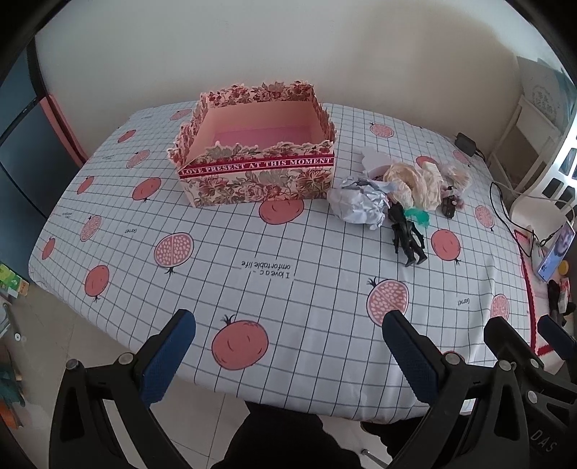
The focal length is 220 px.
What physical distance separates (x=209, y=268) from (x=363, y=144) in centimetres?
40.7

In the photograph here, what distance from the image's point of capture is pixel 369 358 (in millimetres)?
240

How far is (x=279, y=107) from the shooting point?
412 millimetres

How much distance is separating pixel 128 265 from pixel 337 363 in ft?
1.16

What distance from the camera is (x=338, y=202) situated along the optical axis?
30.5 cm

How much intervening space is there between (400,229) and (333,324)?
0.18 metres

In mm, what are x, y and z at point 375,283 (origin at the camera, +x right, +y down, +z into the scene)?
(123, 49, 288)

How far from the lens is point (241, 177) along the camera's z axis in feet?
0.99

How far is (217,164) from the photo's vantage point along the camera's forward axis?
277 mm

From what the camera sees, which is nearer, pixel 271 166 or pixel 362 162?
pixel 271 166

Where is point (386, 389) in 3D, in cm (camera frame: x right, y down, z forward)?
(12.5, 17.8, 21.8)

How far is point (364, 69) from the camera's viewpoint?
44.9cm

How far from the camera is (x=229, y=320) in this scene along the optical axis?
0.27 meters

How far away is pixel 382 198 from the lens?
0.945 feet

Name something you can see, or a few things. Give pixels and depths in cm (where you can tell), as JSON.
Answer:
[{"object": "open floral gift box", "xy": [258, 180], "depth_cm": 31.0}, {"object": "cream lace cloth", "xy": [414, 184]}]

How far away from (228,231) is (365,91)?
0.58 metres

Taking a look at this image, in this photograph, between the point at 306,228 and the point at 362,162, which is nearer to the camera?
the point at 306,228

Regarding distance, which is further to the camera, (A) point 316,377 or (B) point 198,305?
(B) point 198,305
